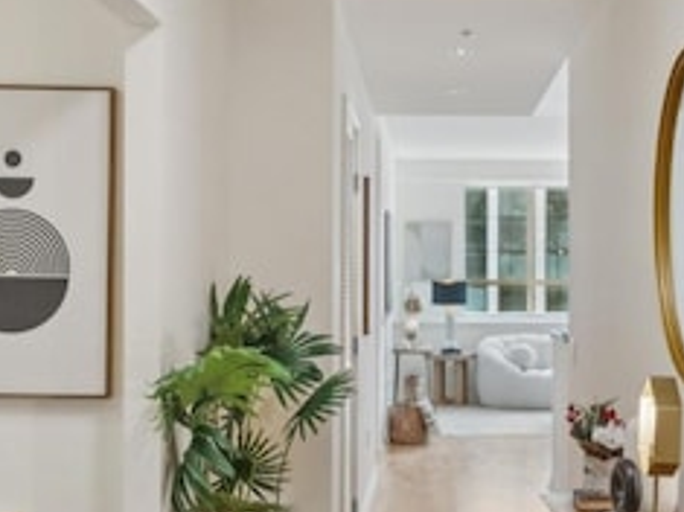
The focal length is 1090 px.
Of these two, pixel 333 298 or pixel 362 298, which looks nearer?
pixel 333 298

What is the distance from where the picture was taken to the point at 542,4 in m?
4.29

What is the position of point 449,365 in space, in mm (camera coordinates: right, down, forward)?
(1134, 1141, 11363)

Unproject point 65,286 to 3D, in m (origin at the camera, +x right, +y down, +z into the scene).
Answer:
(-0.80, 0.09, 3.21)

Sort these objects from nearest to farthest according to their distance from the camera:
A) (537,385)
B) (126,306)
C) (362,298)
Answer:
(126,306), (362,298), (537,385)

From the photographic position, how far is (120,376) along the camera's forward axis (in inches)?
127

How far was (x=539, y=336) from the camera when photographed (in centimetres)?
1145

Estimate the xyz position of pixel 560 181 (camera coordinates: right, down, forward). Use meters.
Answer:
(2.39, -0.81, 11.79)

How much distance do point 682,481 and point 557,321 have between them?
884 centimetres

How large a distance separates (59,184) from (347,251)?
2091mm

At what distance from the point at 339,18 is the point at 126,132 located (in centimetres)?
156

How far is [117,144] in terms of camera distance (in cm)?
321

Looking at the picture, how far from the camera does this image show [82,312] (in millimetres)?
3198

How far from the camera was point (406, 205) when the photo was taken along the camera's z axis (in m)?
11.9

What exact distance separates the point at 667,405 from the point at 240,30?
2.45m

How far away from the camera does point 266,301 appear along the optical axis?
380 centimetres

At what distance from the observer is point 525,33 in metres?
5.01

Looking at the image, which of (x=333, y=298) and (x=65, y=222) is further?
(x=333, y=298)

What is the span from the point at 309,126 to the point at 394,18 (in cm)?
82

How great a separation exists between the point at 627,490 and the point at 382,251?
6.24 metres

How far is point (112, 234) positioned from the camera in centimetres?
322

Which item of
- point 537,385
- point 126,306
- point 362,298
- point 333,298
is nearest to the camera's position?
point 126,306

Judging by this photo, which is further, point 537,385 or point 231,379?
point 537,385
